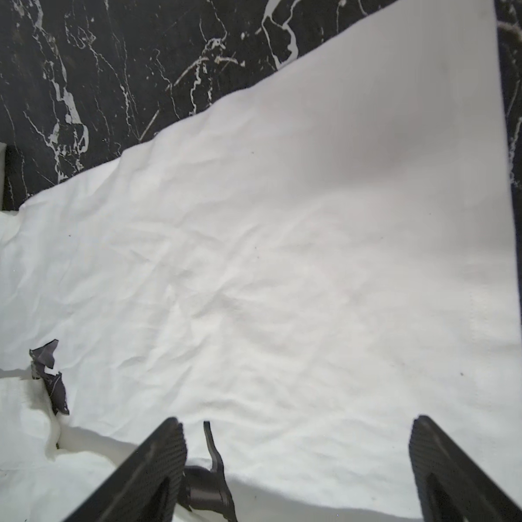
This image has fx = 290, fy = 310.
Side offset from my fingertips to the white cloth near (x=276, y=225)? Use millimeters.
left: 15
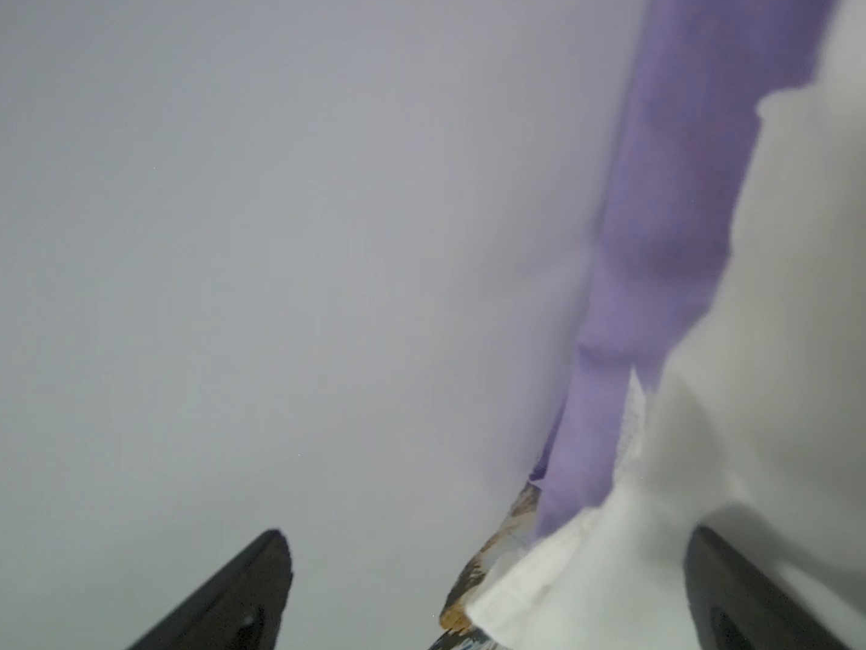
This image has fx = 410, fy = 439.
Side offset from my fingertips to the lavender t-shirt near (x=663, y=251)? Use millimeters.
right: 54
